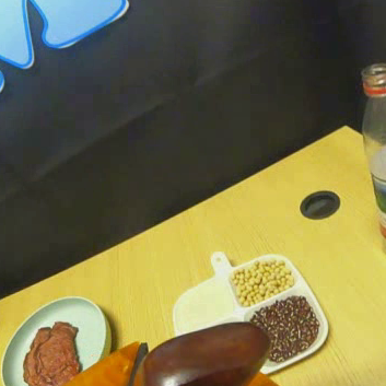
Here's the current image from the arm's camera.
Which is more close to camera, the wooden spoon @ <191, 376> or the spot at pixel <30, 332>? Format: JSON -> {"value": "wooden spoon @ <191, 376>"}
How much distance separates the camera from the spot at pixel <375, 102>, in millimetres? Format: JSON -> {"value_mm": 253}
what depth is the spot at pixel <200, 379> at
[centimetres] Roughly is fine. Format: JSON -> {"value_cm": 7}
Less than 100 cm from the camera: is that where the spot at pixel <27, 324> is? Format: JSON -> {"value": true}
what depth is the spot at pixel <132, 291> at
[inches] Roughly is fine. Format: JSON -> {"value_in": 19}
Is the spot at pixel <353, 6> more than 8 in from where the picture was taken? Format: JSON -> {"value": true}
